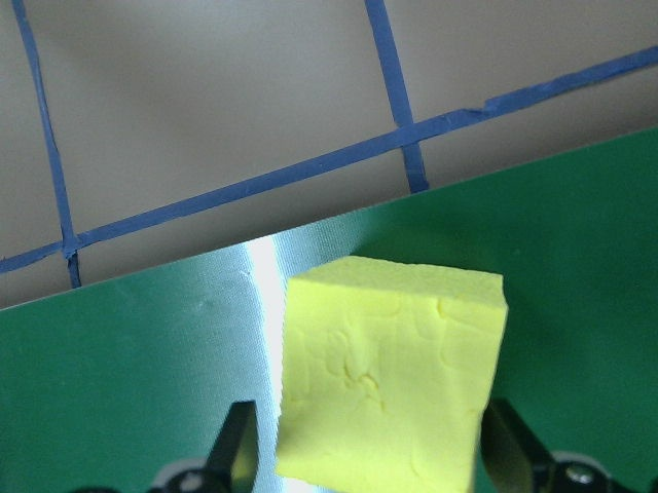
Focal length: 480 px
measured depth of the block at (x=387, y=374) - 13.6cm.
the spot at (x=585, y=230) depth from viewpoint - 16.6cm.
depth reading for the spot at (x=121, y=127) - 31.3cm.
